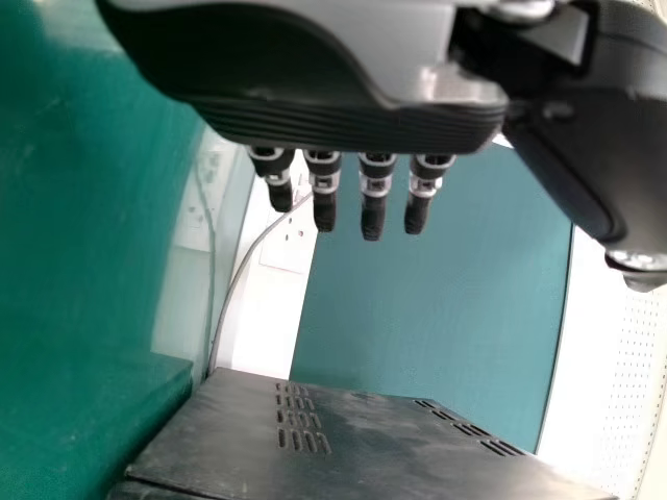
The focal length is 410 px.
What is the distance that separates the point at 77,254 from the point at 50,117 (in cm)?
4.2

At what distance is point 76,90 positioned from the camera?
8.2 centimetres

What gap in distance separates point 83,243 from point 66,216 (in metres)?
0.015

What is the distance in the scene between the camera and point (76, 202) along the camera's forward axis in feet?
0.312

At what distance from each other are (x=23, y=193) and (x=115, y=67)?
0.162 feet

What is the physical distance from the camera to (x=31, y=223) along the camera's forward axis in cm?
7.5

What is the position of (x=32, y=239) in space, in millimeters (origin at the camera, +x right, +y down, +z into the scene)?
(-70, 0, 76)

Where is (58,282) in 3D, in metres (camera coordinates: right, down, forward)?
(-0.074, 0.011, 0.091)

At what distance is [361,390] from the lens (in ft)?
1.860

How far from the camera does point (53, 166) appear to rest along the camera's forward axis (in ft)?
0.263

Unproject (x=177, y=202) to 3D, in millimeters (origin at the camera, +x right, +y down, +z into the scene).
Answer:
(-83, -19, 197)

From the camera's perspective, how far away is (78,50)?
78 mm

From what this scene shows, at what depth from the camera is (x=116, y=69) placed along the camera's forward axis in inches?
3.95

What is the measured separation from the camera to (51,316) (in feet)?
0.290

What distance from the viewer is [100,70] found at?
91 mm
